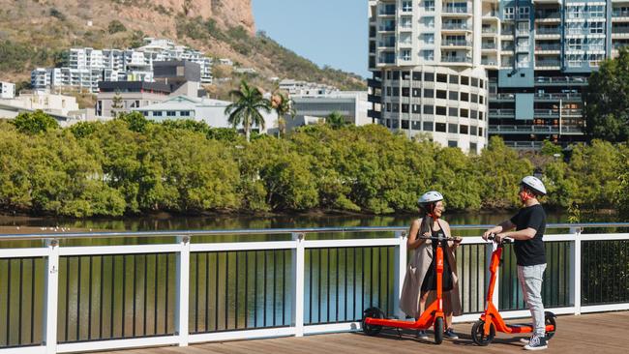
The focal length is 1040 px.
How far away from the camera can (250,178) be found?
7975 centimetres

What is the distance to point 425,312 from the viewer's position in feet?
35.0

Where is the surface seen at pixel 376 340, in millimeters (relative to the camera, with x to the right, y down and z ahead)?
(657, 1726, 10945)

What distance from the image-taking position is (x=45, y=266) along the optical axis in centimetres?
978

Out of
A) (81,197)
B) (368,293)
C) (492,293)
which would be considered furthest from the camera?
(81,197)

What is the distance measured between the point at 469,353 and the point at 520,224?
55.1 inches

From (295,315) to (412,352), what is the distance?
1.54 m

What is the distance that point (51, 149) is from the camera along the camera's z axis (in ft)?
236

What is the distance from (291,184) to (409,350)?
68.3 m

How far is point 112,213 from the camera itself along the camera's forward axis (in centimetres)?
6844

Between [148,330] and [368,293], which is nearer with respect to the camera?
[148,330]

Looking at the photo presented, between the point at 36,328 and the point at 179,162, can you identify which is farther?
the point at 179,162

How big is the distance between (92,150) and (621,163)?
181 feet

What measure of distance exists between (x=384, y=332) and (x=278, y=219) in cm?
6463

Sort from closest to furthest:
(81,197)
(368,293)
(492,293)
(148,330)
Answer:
1. (492,293)
2. (148,330)
3. (368,293)
4. (81,197)

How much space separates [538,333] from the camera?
1055cm

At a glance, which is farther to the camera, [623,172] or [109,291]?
[109,291]

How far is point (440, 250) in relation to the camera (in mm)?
10586

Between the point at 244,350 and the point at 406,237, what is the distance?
8.37ft

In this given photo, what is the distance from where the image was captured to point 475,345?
10711 mm

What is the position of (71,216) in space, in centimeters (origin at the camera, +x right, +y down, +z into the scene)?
(-1593, 257, 6806)

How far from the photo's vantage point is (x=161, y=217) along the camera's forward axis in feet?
240

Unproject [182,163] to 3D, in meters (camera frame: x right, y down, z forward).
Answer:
(-9.57, -0.95, 75.38)
